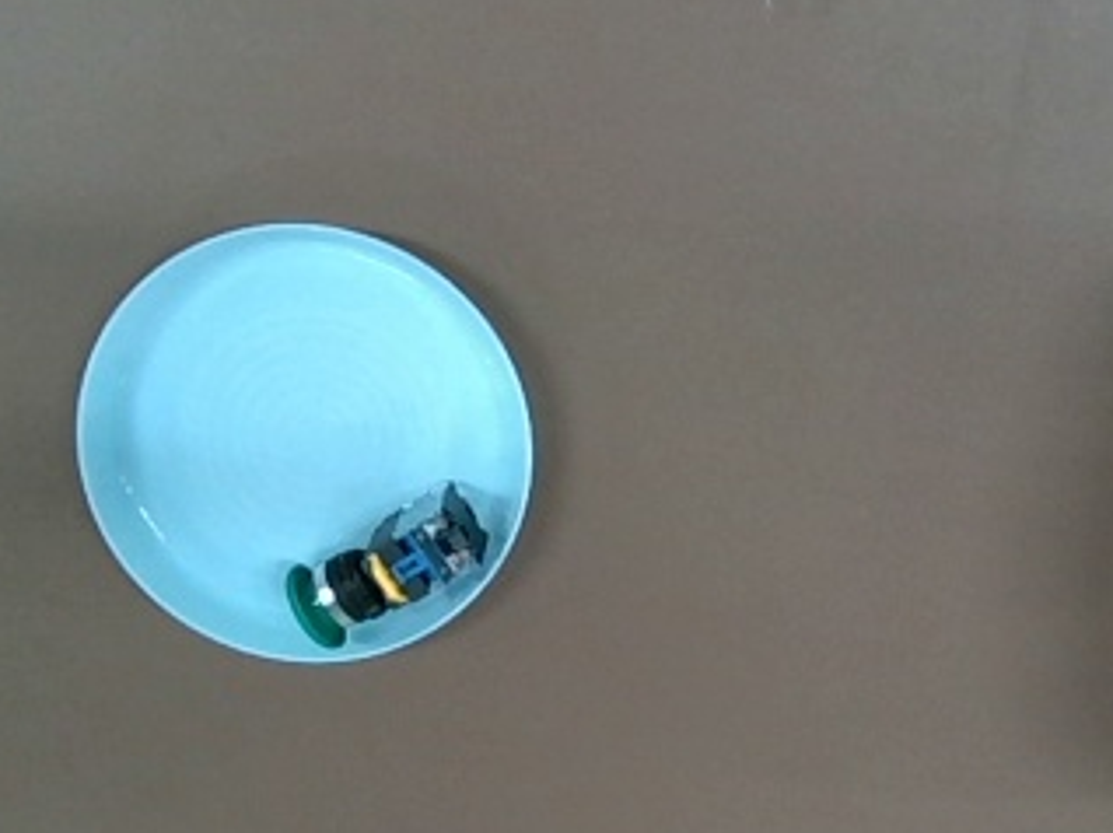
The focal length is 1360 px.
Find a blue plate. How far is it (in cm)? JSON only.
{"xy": [229, 400], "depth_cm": 56.9}
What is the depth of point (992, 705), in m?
0.598
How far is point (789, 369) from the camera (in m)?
0.565
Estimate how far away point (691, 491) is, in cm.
57.7
